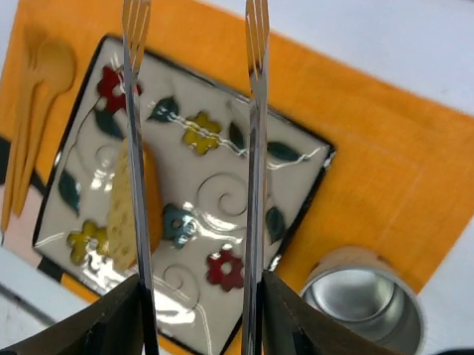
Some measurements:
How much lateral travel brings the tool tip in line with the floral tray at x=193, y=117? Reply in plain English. 1.2 cm to the left.
